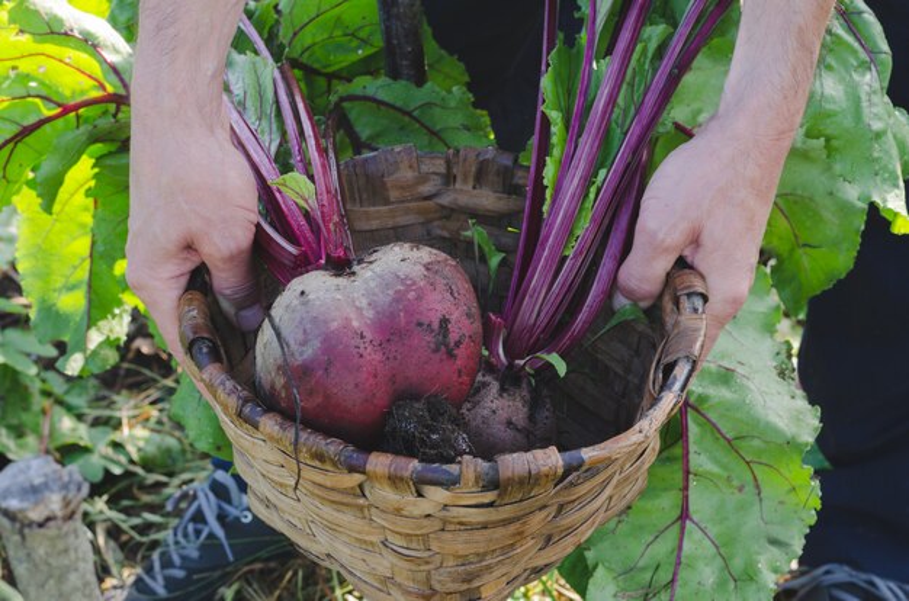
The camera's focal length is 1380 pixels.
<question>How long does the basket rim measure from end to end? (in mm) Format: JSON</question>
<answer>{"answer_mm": 282}</answer>
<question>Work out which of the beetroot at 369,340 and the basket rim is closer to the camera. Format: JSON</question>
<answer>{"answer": "basket rim"}</answer>
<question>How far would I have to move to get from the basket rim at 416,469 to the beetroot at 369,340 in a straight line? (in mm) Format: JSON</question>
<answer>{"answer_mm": 138}</answer>
